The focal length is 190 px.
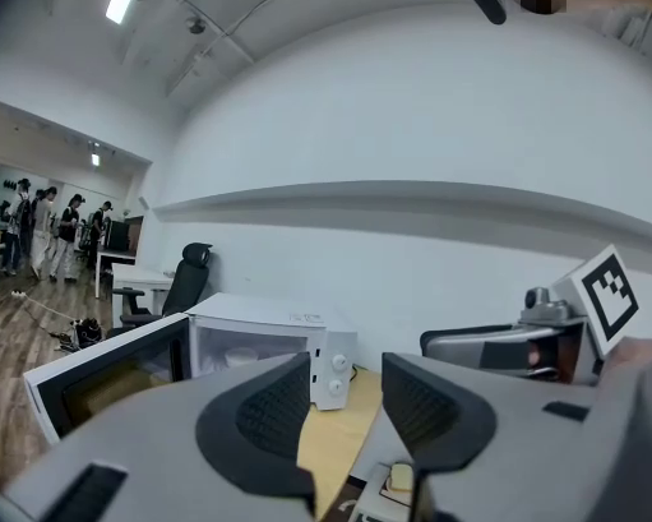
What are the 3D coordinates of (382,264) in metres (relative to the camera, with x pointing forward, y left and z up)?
(0.773, -0.232, -0.016)

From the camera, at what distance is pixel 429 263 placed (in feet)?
2.22

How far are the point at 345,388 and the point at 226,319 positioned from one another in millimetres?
362

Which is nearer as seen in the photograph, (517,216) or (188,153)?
(517,216)

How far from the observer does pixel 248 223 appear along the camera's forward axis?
1.24m

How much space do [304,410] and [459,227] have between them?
0.78 metres

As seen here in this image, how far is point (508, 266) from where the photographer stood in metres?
0.52

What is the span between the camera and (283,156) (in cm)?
91.7

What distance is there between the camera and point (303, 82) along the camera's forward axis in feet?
3.15

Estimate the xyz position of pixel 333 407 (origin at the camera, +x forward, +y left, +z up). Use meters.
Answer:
(0.470, -0.012, -0.417)

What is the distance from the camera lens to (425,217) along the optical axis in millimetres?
697

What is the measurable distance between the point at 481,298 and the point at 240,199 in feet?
4.77

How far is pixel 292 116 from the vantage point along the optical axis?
0.94 m

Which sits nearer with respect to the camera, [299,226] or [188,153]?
[299,226]

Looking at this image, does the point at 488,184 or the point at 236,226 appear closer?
the point at 488,184

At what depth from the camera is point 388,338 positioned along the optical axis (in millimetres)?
731

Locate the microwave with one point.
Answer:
(268, 335)

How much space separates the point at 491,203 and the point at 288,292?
1011 mm
